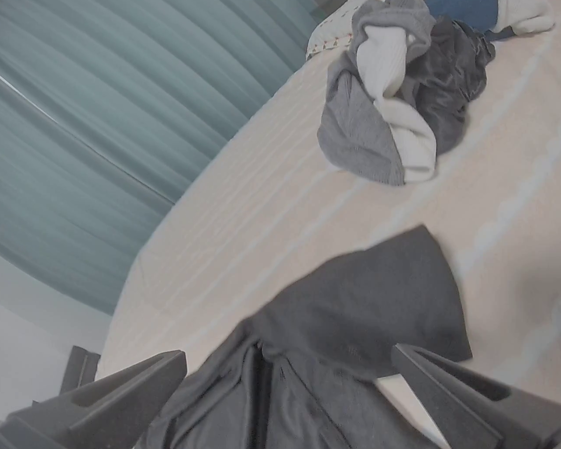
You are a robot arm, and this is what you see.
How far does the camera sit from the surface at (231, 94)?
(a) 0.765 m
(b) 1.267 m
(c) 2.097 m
(b)
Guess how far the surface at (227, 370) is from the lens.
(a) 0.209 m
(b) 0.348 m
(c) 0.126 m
(a)
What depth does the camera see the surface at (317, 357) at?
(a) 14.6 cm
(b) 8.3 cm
(a)
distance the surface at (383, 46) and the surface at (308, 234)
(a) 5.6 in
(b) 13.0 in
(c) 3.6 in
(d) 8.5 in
(d)
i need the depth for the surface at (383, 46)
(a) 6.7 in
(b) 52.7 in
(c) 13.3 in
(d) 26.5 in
(a)
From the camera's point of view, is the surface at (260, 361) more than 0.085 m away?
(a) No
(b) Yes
(b)
